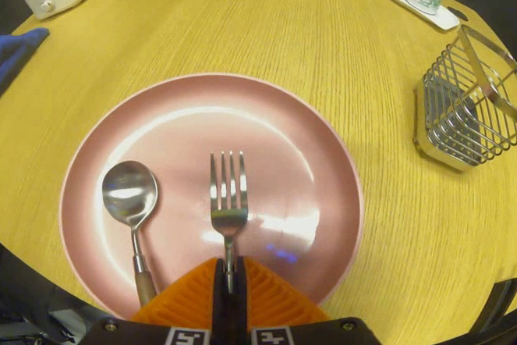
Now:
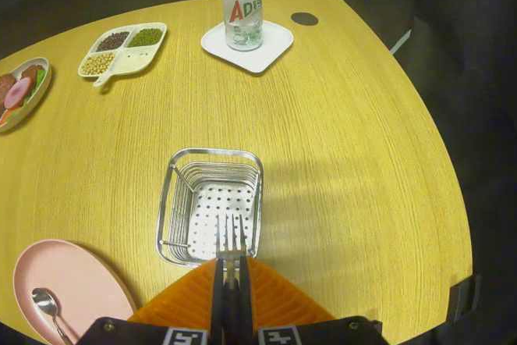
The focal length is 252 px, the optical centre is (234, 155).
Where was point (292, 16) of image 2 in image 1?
[450, 6]
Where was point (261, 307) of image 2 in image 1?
on the gripper
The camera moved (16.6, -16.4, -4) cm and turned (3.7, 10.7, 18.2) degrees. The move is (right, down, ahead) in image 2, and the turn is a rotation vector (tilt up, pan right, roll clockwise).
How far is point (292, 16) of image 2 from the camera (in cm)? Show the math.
Same point in image 1: (450, 6)
Lens distortion: too large to triangulate
Estimated depth ≈ 42.1 cm
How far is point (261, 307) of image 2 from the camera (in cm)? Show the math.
Same point in image 1: it moves with the camera, so can't triangulate
Estimated depth ≈ 8.7 cm
